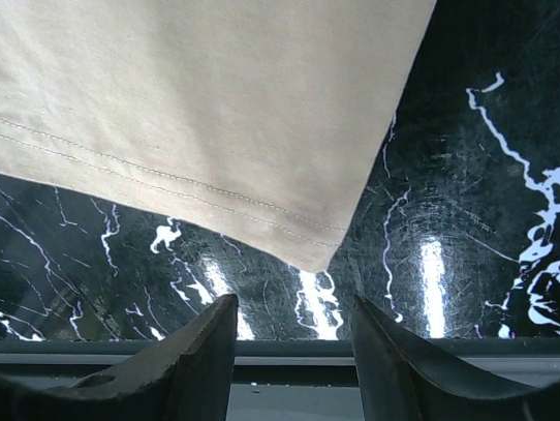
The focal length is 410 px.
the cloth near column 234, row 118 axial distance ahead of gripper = 45 mm
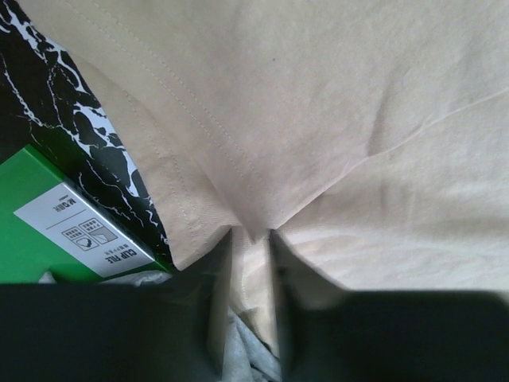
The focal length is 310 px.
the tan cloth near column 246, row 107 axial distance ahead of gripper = 42 mm
